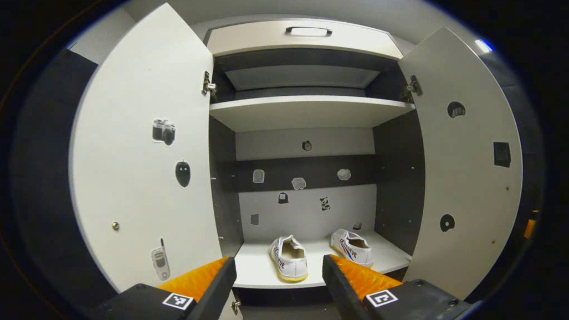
What's the distance from my viewpoint to point column 312, row 94? [cm]

59.5

What's the distance from my viewpoint to point column 204, row 82? [cm]

29.1

What's the distance from my viewpoint to point column 342, row 119? [cm]

49.4

What's the distance from my viewpoint to point column 331, row 197? [cm]

59.3

What's the distance from my viewpoint to point column 240, row 214? [cm]

57.9

